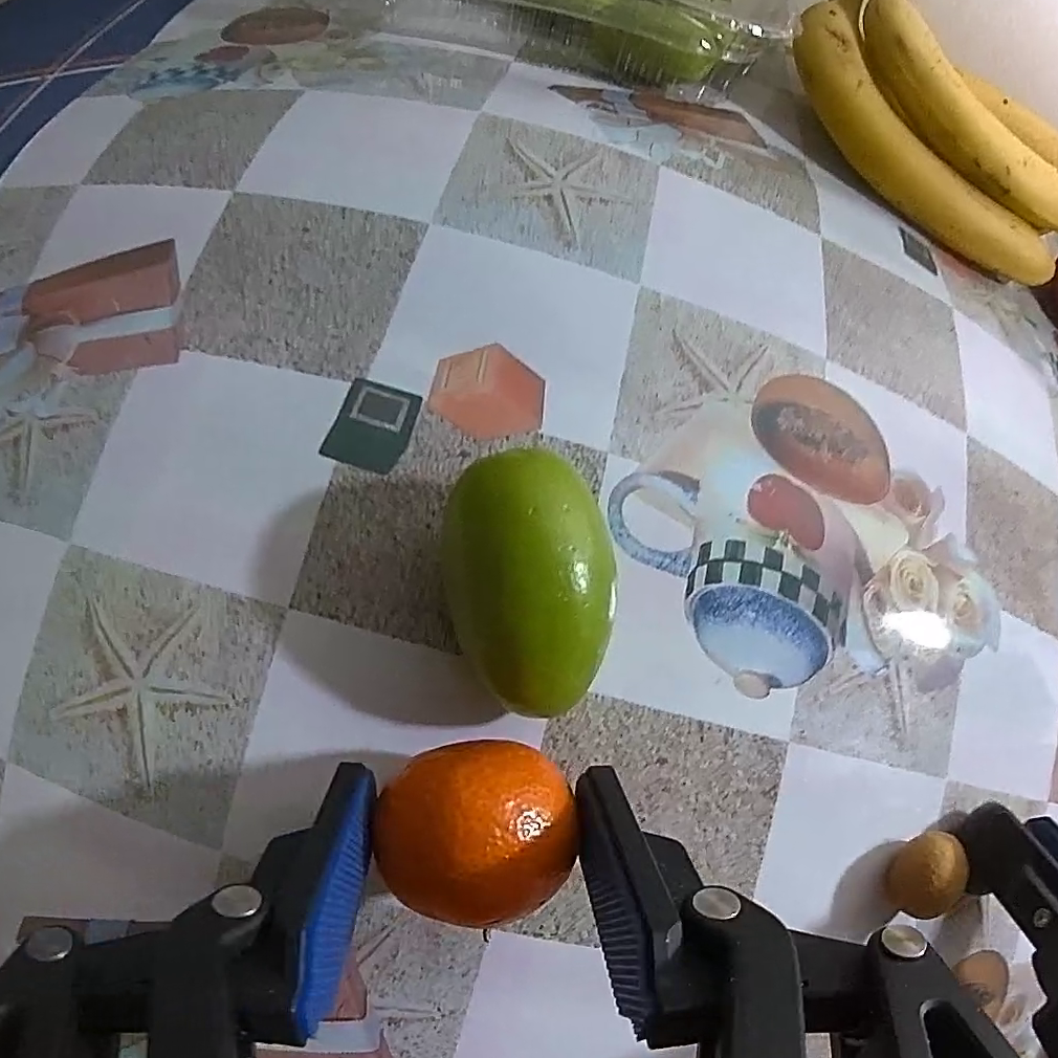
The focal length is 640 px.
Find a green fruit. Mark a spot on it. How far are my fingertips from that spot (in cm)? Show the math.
Where the fingertips would meet: at (466, 777), depth ~ 13.1 cm
Green fruit: at (523, 542), depth ~ 12.0 cm
Forward = object depth - fingertip depth = 12.0 - 13.1 = -1.1 cm
Right of the fingertips ~ 1.1 cm
Down from the fingertips ~ -4.8 cm
Straight-line distance = sqrt(forward**2 + right**2 + down**2) = sqrt((-1.1)**2 + 1.1**2 + (-4.8)**2) = 5.0 cm
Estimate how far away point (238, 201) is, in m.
0.165
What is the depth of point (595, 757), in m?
0.147
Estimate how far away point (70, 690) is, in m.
0.139
